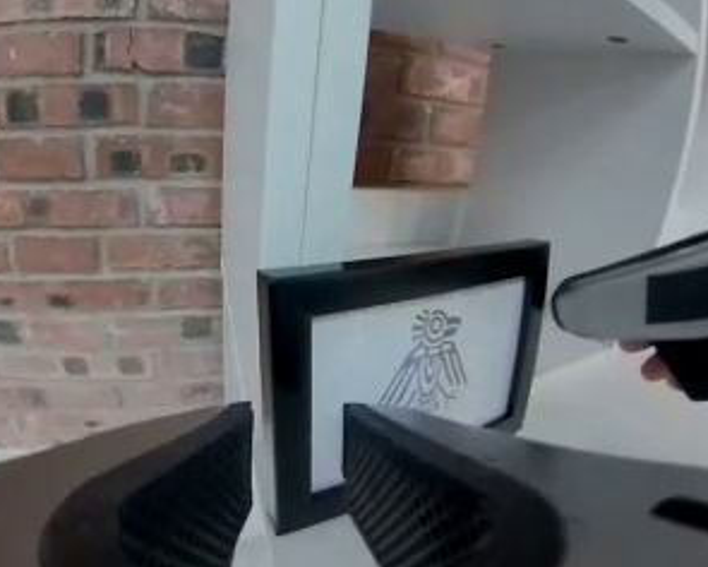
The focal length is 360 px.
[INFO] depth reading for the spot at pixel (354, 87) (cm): 10.8
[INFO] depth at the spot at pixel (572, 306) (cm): 16.0
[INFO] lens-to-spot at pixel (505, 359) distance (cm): 19.1
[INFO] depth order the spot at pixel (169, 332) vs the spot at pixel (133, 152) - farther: spot at pixel (169, 332)
